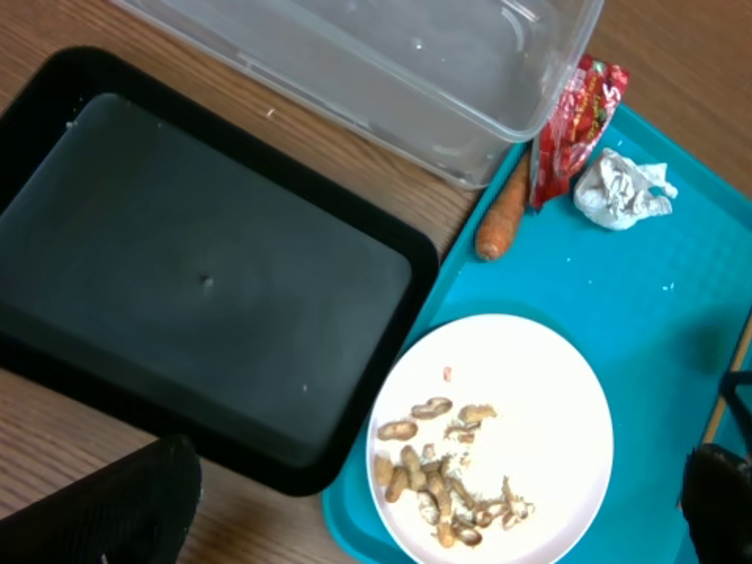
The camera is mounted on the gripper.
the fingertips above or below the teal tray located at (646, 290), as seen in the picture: below
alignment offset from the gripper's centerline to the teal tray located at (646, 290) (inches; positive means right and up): 6.8, -4.9
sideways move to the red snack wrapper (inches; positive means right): 3.8
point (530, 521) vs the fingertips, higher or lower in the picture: lower
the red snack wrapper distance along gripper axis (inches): 13.4
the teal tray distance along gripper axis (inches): 12.5
